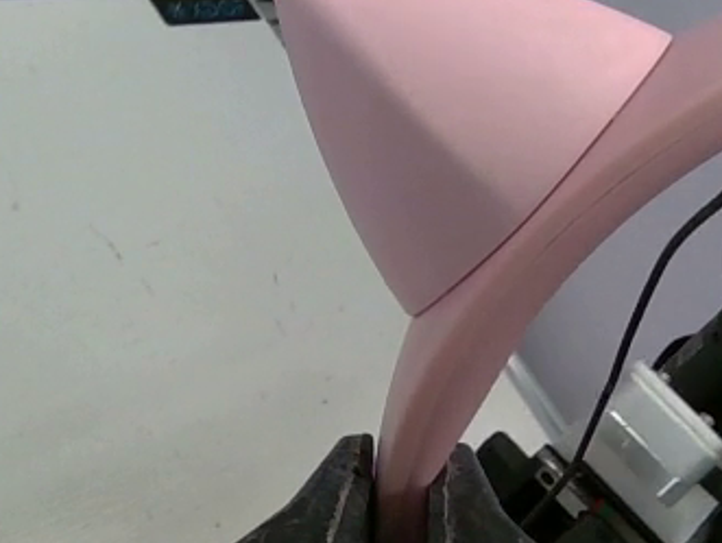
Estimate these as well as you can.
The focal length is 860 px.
> Please determine how far apart pixel (101, 404) and pixel (90, 472) are.
[A] 18.5 inches
[B] 1.9 inches
[C] 8.6 inches
[D] 4.0 inches
[B] 1.9 inches
> Compare the depth of pixel (640, 535) and pixel (14, 485); which is closer to the camera?
[A] pixel (14, 485)
[B] pixel (640, 535)
[B] pixel (640, 535)
> Measure pixel (391, 493) to pixel (14, 485), straight line.
[A] 11.9 inches
[B] 18.0 inches
[B] 18.0 inches
> From the camera, how far is pixel (90, 472)?
[A] 21.3 inches
[B] 15.0 inches
[C] 30.3 inches
[A] 21.3 inches
> Is the camera closer to pixel (391, 493) than to pixel (694, 350)?
[A] No
[B] Yes
[B] Yes
> Could you work out the distance between pixel (358, 507) and pixel (694, 350)?
[A] 5.8 inches
[B] 10.3 inches
[B] 10.3 inches
